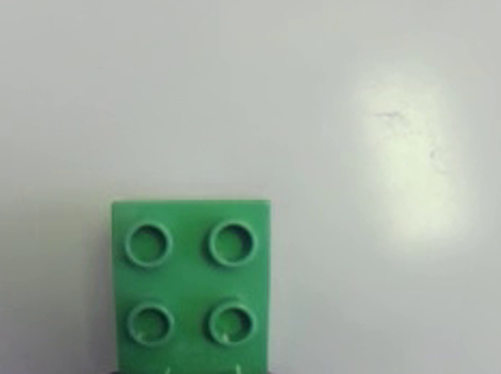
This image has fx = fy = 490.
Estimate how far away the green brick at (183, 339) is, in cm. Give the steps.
True span ~ 3.3 cm
Edge pixels: (117, 339), (265, 339)
Apparent span = 265 - 117 = 148 px
Distance from the camera = focal length * true span / apparent span = 490 * 3.3 / 148 = 10.9 cm
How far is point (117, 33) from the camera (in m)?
0.128
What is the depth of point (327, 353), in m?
0.126
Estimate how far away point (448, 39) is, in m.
0.119
